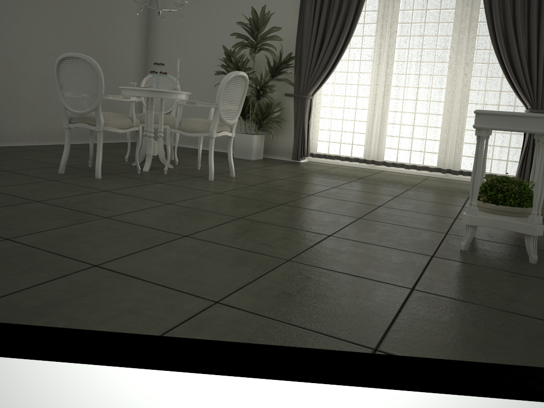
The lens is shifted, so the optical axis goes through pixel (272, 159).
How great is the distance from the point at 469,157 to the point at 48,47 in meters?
5.66

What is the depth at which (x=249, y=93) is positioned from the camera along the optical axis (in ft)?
20.6

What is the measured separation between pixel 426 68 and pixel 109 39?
15.4ft

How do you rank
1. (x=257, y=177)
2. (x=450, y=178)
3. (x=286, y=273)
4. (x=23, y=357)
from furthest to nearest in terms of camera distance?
(x=450, y=178)
(x=257, y=177)
(x=286, y=273)
(x=23, y=357)

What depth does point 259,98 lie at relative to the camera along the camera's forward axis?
6373 mm

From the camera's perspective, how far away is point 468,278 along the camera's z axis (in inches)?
86.6

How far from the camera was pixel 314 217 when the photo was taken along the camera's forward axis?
3237 millimetres

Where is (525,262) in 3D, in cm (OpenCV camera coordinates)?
(137, 56, 254)

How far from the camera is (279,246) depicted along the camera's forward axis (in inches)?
97.9

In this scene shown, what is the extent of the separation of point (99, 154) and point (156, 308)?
278 cm

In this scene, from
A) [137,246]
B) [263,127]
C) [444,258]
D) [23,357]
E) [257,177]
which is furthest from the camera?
[263,127]

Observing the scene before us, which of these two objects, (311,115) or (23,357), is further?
(311,115)

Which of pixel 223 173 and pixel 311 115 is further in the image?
pixel 311 115

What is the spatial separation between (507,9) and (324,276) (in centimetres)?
458

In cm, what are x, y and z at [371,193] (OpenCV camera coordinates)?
(95, 32, 446)

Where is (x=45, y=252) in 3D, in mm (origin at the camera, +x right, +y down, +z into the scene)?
(-1013, 416, 2101)

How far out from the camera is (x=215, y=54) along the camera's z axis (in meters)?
7.37

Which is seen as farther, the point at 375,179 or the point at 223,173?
the point at 375,179

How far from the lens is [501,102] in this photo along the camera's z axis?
5.53m

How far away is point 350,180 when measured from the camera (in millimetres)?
5233

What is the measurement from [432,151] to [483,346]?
15.1ft

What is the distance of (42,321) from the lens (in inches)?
57.7

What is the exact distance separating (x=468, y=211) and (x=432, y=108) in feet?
11.5
